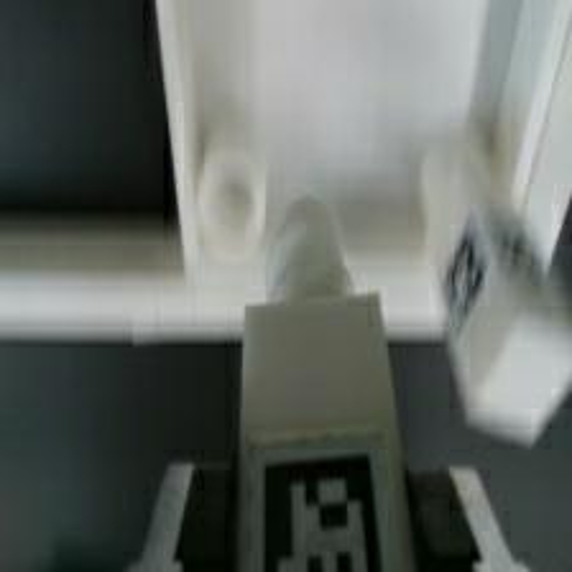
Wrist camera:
estimated depth of point column 34, row 302 ... 21.3 cm
estimated depth of point column 460, row 167 ... 20.0 cm
point column 65, row 348 or point column 517, row 52 farther away ... Point column 65, row 348
point column 246, row 236 camera depth ... 21.3 cm
